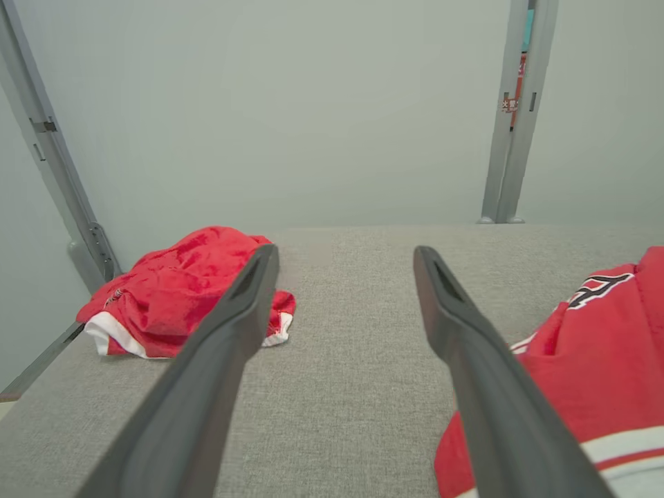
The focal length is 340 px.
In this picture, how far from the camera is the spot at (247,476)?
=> 200 mm
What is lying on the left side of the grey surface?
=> It is a crumpled red piece of clothing with white trim.
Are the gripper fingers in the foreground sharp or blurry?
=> The gripper fingers look blurry and out of focus.
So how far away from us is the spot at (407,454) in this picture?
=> 204 mm
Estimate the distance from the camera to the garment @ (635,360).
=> 181 mm
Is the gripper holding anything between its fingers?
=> No, the gap is empty.
